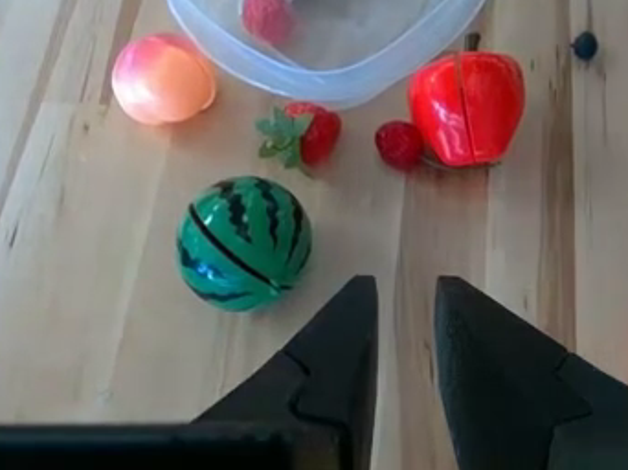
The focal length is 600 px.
Input: Suppose the picture is drawn on a screen starting at its bottom row. Which shows up first, the peach-coloured ball at pixel (162,78) or the striped green ball at pixel (245,243)?
a. the striped green ball b. the peach-coloured ball
Output: a.
Input: Turn this picture upside down. Is the peach-coloured ball at pixel (162,78) then on the left or right of the strawberry at pixel (305,134)?
a. right b. left
Output: a.
Input: Which has fewer pixel columns between it and the image's left edge: the peach-coloured ball at pixel (162,78) or the strawberry at pixel (305,134)?
a. the peach-coloured ball b. the strawberry
Output: a.
